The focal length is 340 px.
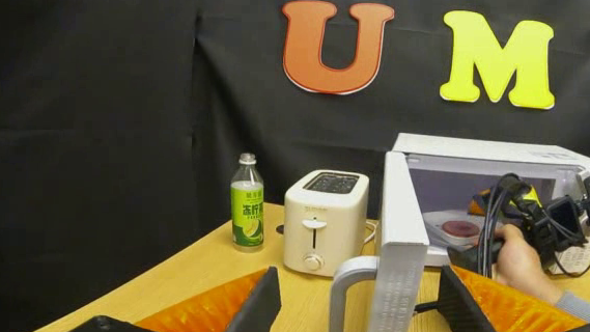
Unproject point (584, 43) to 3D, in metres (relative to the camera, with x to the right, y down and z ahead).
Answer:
(0.815, -0.386, 0.615)

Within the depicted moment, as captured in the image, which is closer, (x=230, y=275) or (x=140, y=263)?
(x=230, y=275)

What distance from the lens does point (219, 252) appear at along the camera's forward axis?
588 mm

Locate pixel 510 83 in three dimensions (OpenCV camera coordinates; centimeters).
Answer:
(56.8, -24.2, 71.9)

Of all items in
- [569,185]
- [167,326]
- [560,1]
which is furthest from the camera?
[560,1]

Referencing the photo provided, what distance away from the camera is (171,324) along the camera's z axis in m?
0.10

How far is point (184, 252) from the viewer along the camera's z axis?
22.62 inches

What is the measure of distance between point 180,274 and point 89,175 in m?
0.42

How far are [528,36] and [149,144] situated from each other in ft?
3.61

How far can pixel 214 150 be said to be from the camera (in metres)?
0.98

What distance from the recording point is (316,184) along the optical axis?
0.57 meters

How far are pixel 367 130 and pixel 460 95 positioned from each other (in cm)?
27.2

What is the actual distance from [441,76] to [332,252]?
596 mm

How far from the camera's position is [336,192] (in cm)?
52.9

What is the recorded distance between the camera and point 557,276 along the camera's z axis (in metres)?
0.43

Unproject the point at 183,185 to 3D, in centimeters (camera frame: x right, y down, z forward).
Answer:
(-34.0, 7.2, 96.3)

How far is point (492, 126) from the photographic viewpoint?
2.475 feet

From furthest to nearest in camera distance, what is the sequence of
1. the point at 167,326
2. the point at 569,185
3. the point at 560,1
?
the point at 560,1
the point at 569,185
the point at 167,326

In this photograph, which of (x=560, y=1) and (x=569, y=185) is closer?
(x=569, y=185)

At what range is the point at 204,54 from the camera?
3.045 feet

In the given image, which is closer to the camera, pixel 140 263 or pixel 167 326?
pixel 167 326

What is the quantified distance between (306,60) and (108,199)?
0.68 m

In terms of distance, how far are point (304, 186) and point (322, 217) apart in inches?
3.52
